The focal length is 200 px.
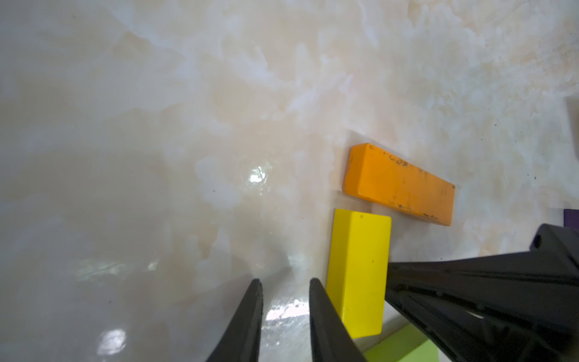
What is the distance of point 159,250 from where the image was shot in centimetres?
8.3

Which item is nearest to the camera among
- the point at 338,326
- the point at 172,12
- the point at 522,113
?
the point at 338,326

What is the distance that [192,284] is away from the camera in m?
0.087

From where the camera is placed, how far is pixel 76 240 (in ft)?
0.239

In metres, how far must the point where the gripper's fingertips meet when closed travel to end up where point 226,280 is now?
0.029

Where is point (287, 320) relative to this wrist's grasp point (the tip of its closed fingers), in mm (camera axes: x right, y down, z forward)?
(0, 19, 9)

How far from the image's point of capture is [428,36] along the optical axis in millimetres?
160

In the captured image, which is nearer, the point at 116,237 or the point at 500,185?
the point at 116,237

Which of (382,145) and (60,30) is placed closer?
(60,30)

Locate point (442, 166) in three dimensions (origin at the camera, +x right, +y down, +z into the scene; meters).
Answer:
(0.124, -0.007, 0.161)

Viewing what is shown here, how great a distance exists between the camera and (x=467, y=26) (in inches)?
7.25

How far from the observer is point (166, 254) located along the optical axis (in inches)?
3.30

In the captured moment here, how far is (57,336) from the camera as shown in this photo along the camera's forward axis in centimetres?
7.0

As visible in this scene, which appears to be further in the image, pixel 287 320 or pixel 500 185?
pixel 500 185

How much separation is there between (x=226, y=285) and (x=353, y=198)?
8.3 centimetres

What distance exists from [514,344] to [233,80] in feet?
0.517

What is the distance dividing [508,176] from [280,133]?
25.1 centimetres

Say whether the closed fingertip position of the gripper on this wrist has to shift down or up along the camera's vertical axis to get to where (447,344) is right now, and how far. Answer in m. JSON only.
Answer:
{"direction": "down", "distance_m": 0.019}

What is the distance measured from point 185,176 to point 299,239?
6.3cm

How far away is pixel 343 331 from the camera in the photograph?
0.065m

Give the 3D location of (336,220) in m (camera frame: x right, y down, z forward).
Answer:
(0.028, 0.023, 0.113)

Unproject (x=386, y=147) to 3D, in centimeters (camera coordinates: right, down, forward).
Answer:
(6.7, -1.8, 13.7)

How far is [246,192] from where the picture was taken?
0.098 meters

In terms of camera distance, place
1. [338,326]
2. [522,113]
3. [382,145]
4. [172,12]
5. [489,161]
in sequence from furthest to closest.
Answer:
[522,113] → [489,161] → [382,145] → [172,12] → [338,326]

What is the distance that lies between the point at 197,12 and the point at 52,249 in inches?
4.10

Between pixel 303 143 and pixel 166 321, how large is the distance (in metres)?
0.097

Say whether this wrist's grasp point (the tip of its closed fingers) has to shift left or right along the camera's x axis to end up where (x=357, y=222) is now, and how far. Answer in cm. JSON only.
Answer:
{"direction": "right", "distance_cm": 3.7}
